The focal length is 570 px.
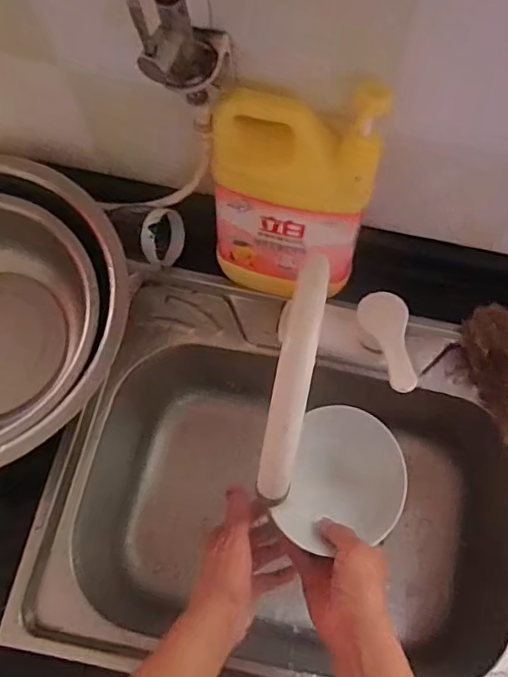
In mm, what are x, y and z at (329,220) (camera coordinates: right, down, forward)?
(71, -109, 527)

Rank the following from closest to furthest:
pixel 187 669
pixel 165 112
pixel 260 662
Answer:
pixel 187 669, pixel 260 662, pixel 165 112

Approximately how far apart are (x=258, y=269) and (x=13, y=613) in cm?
40.5

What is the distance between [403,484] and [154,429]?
1.135 ft

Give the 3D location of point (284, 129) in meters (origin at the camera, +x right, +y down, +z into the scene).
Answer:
(0.026, -0.175, 0.482)

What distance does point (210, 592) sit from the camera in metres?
0.453

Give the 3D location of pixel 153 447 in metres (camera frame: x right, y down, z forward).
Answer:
(-0.131, 0.144, 0.742)

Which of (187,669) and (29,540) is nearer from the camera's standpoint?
(187,669)

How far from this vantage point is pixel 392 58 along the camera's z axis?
1.436 ft

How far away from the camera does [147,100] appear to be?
22.44 inches

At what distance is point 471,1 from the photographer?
1.282 ft

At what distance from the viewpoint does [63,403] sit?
0.542 m

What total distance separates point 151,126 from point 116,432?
32.9 cm

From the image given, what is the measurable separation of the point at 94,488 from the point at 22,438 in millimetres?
119

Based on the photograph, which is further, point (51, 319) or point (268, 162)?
point (51, 319)

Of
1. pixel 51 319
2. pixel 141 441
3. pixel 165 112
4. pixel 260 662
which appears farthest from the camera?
pixel 141 441

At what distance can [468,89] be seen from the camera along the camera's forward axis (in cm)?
45.6

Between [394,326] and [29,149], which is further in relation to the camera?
[29,149]

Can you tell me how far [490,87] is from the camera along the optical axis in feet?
1.470

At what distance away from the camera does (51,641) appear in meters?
0.543

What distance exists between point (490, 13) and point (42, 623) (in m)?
0.637

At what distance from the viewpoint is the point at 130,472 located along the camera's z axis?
69.9 centimetres

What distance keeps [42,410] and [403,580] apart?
1.603 feet
